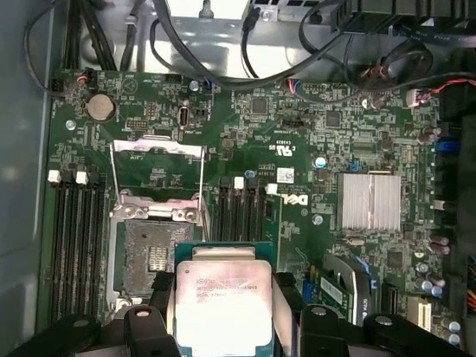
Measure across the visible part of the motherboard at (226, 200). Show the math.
Real size ≈ 30.0 cm
Endpoints: (45, 199), (433, 203)
Size in the image = √((433 - 45)² + (203 - 199)²) = 388 px
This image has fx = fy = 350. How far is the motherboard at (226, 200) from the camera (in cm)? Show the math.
Distance from the camera = focal length × real size / size in the image = 350 × 30.0 / 388 = 27.1 cm
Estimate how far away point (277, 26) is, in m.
0.286
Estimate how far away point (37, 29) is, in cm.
24.4
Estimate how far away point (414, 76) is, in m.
0.265
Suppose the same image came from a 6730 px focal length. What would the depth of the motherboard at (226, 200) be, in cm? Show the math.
Distance from the camera = focal length × real size / size in the image = 6730 × 30.0 / 388 = 520.4 cm
